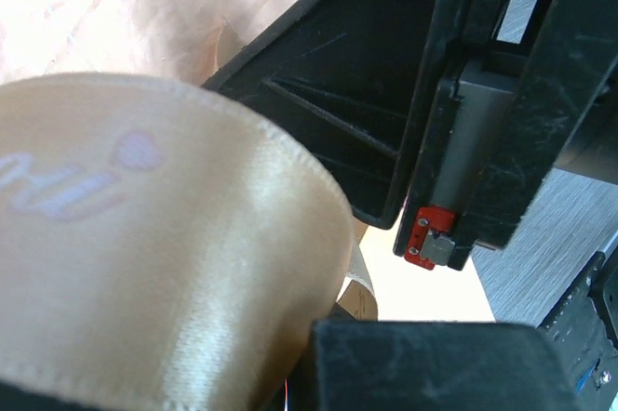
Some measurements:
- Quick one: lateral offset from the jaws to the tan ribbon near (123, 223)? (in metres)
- left by 0.017m
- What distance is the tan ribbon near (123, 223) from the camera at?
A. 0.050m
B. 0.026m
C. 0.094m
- A
